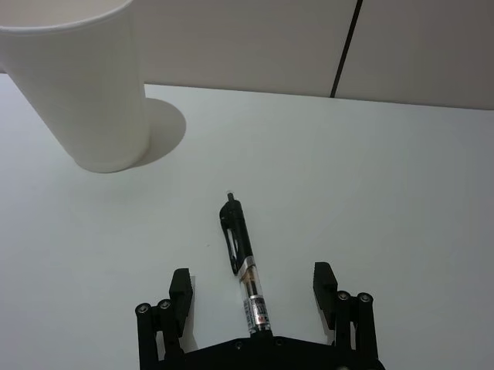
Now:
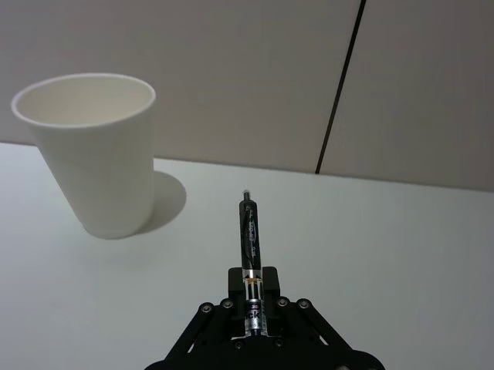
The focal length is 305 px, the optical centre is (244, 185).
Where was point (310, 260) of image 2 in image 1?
[323, 192]
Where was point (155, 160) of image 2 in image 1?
[147, 86]
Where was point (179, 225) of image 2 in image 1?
[178, 156]
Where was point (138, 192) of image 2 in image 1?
[128, 119]
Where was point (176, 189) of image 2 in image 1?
[174, 117]
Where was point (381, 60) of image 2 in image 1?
out of view
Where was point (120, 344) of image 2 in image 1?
[120, 281]
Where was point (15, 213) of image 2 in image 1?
[0, 148]
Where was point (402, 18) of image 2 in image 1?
out of view
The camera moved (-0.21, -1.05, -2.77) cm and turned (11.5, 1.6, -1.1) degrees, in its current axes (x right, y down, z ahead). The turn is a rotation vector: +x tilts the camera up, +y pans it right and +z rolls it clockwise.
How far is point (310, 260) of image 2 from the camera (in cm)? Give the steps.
In image 1: (323, 192)
Lens distortion: small
Corrected for the turn = (323, 192) rotated by (-11.5, -1.6, 1.1) degrees = (315, 256)
Parallax in x = 315 - 310 = 5 px, too small to triangulate
Depth: about 25.8 cm
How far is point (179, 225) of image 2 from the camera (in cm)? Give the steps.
In image 1: (178, 156)
Lens distortion: small
Corrected for the turn = (178, 156) rotated by (-11.5, -1.6, 1.1) degrees = (169, 216)
Parallax in x = 169 - 179 = -10 px
Pixels from centre = 169 - 244 = -75 px
Depth = (focal length * move right - pixels from centre * move ahead) / parallax = (305 * (-0.21) - (-75) * (-2.77)) / (-10) = (-64.05 - 207.75) / (-10) = -271.8 / (-10) = 27.2 cm
